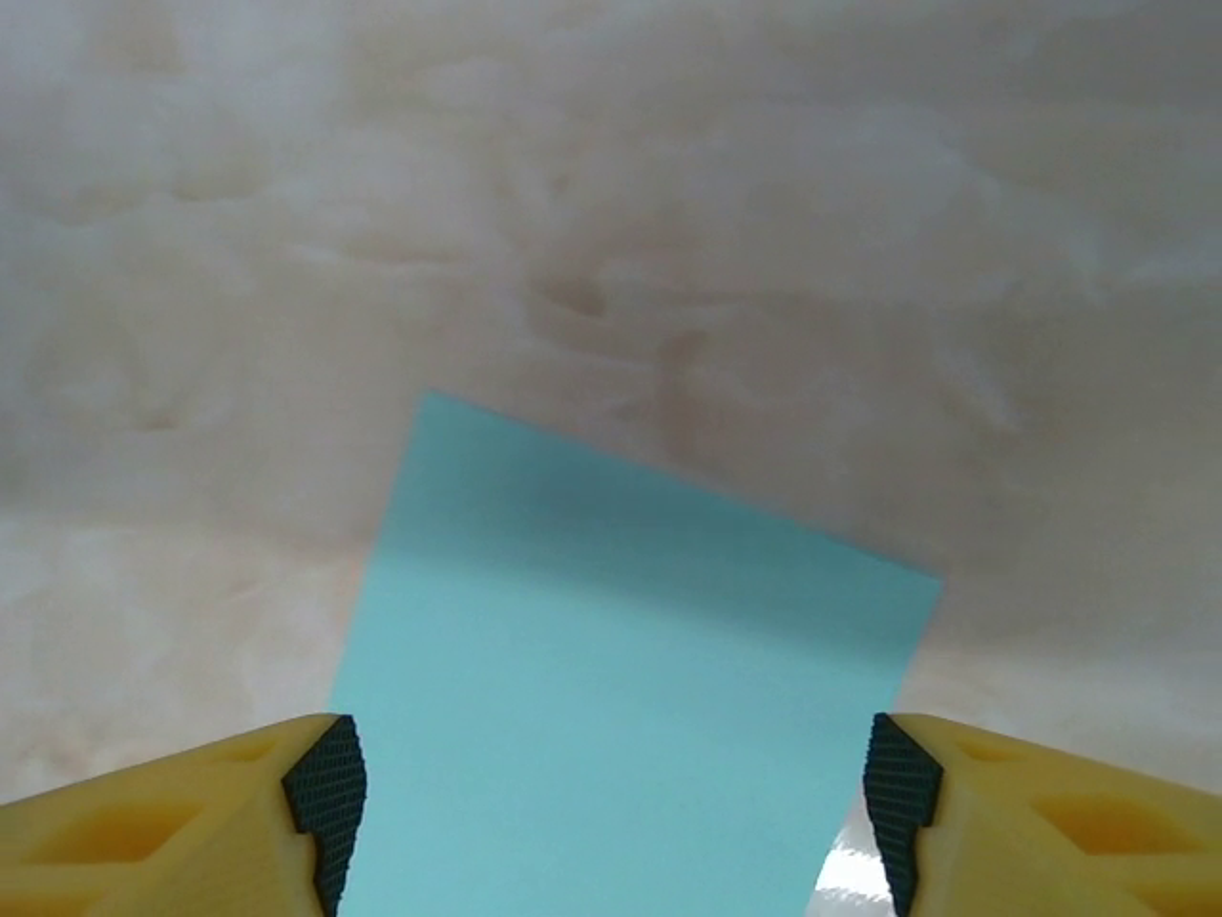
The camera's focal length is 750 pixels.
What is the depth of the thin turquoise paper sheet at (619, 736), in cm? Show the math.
Real size ≈ 9.5 cm
Endpoints: (350, 640), (842, 817)
Size in pixels = √((842 - 350)² + (817 - 640)²) = 523 px
Distance from the camera = focal length · real size / size in pixels = 750 · 9.5 / 523 = 13.6 cm
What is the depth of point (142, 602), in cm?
15.1
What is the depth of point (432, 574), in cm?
14.0
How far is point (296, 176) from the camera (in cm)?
13.8
